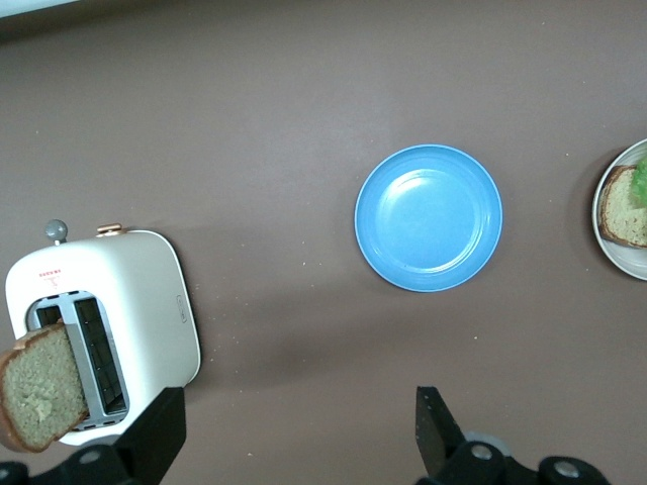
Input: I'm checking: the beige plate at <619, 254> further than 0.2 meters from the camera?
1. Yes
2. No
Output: 1. Yes
